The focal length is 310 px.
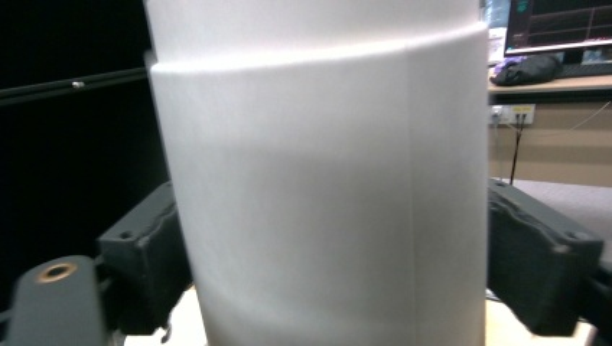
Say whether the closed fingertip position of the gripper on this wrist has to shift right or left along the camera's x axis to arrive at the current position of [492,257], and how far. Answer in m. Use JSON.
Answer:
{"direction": "right", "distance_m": 0.039}

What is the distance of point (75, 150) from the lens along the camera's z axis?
0.92 m

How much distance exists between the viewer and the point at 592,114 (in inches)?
47.28

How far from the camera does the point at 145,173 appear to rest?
1.11 m

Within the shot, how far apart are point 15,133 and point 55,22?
313 millimetres

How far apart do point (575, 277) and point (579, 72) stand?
66.94 inches

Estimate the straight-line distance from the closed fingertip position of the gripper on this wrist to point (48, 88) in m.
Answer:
1.03

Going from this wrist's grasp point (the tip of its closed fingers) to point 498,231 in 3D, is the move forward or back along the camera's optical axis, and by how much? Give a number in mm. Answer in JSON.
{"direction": "back", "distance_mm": 35}

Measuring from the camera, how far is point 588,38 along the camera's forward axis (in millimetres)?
1384

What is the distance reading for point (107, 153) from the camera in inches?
39.03

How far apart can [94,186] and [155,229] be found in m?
1.09

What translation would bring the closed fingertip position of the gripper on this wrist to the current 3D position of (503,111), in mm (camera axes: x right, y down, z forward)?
(828, -265, 1205)

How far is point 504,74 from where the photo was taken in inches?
51.89

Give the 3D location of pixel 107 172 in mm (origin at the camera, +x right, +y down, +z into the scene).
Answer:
(-632, -1, 998)

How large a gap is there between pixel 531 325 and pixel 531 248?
18 millimetres

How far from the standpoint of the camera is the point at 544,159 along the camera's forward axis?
52.31 inches

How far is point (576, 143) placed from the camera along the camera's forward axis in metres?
1.26

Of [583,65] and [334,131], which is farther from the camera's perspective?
[583,65]

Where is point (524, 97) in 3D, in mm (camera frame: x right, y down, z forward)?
(684, -235, 969)

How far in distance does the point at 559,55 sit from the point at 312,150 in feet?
6.22

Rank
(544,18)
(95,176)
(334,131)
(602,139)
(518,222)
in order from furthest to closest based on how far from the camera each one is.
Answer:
(544,18) → (602,139) → (95,176) → (518,222) → (334,131)

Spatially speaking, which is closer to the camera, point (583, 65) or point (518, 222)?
point (518, 222)

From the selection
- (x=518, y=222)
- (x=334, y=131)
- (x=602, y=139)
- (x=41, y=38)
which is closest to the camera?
(x=334, y=131)

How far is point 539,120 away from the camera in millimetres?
1286

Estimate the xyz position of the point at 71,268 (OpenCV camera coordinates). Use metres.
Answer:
(-0.047, 0.019, 0.063)

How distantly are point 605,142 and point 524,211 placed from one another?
1605mm

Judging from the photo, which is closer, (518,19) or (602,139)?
(602,139)
